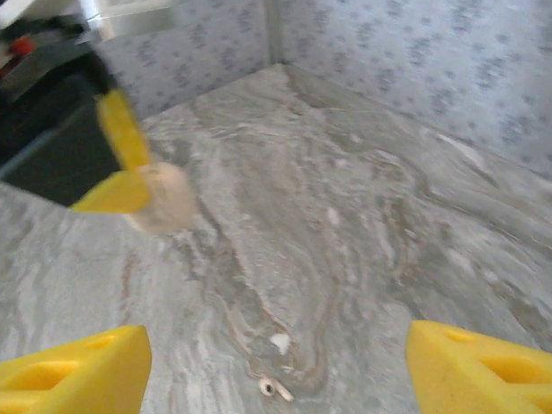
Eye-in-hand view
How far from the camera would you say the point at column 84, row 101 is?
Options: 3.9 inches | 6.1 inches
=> 6.1 inches
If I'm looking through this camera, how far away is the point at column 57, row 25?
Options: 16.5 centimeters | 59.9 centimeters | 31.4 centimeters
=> 16.5 centimeters
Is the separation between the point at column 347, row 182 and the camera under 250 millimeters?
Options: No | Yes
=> No
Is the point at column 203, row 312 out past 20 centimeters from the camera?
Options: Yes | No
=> Yes
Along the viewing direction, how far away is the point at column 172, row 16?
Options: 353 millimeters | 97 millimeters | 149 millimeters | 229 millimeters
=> 149 millimeters
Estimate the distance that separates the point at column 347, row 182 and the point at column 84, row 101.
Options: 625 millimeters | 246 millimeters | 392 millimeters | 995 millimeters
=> 392 millimeters
